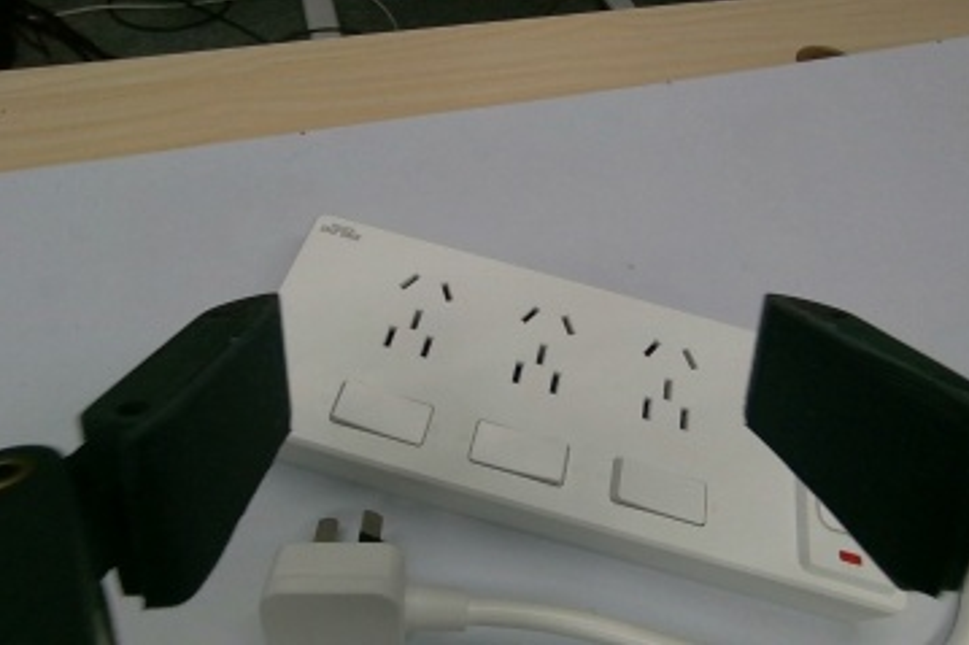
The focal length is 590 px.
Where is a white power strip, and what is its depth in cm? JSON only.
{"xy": [516, 395], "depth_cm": 19.1}
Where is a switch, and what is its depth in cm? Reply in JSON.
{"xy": [371, 408], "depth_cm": 18.1}
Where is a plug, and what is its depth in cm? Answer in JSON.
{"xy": [336, 584], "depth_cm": 14.4}
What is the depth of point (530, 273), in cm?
21.7
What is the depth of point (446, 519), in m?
0.191
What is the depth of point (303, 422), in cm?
17.8
